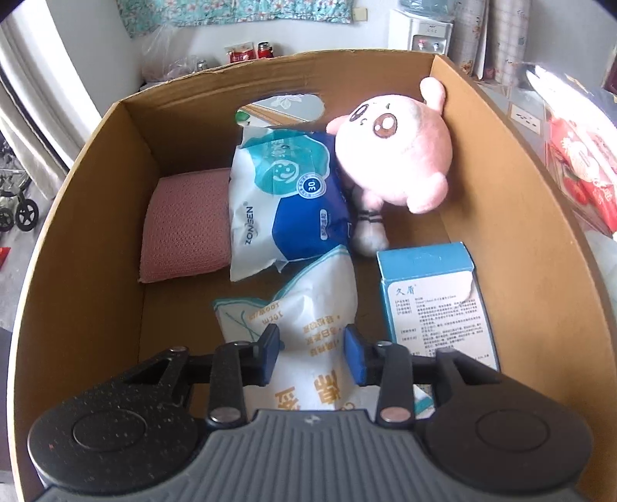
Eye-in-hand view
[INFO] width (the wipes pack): 3 inches
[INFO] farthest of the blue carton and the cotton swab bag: The blue carton
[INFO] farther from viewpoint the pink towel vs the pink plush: The pink towel
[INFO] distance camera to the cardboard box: 7 inches
